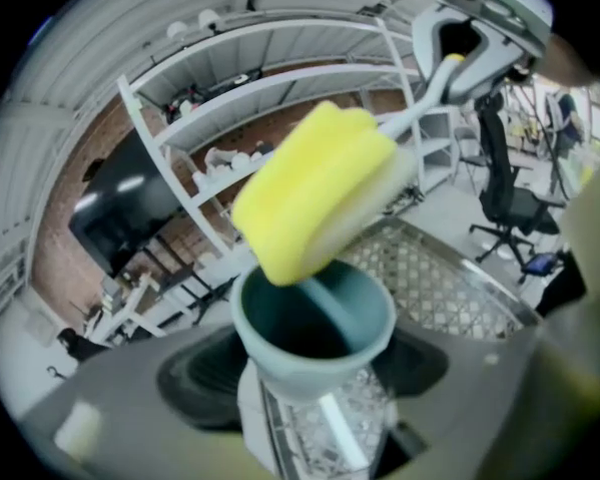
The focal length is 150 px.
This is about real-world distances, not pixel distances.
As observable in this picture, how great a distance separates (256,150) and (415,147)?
1.463 meters

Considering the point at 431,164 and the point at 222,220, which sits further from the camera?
the point at 431,164

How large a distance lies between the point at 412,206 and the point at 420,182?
28.8 centimetres

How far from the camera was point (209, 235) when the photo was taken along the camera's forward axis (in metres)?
0.871

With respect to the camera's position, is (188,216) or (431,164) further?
(431,164)

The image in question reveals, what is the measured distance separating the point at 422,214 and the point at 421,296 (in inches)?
58.49

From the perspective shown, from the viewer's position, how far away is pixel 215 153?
0.862 m

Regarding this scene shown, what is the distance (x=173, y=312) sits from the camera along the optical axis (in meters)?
1.600

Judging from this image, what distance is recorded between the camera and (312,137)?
0.048m

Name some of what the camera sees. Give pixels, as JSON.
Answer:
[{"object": "cup", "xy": [312, 335]}]

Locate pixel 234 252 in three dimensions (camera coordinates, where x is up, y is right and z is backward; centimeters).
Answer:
(-7.9, -44.1, -97.9)

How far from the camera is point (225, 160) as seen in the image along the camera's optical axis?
0.932 m

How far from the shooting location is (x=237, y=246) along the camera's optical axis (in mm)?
1006

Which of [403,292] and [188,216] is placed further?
[188,216]

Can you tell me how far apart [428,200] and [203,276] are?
2816 mm

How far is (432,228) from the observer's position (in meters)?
1.156

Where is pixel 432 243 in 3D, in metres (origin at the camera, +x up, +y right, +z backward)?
(-0.006, 0.400, -0.366)

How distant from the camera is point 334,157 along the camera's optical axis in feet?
0.153
